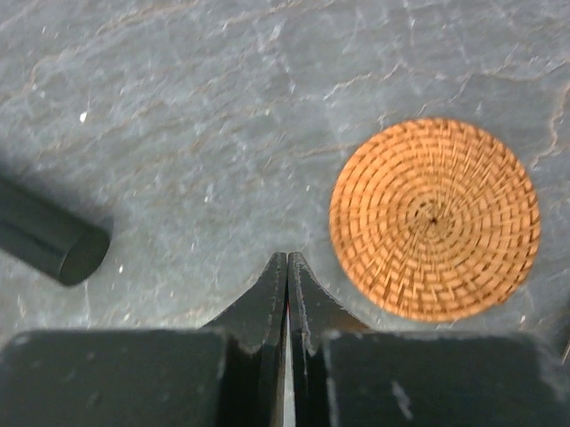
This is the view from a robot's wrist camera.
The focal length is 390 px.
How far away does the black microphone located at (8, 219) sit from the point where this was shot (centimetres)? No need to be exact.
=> Roughly 20 centimetres.
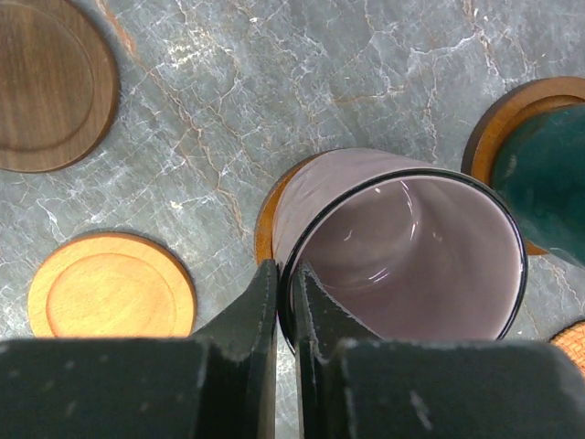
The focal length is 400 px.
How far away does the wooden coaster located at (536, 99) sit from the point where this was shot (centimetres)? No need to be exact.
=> Roughly 23 centimetres.
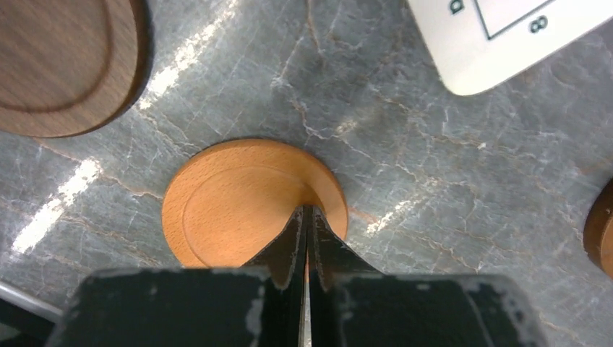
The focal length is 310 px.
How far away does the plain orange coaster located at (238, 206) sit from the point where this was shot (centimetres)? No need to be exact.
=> Roughly 14 centimetres.
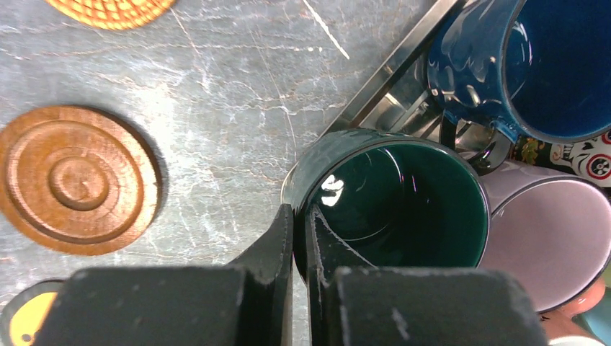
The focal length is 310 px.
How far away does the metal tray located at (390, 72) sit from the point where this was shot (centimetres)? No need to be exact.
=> Roughly 22 centimetres.
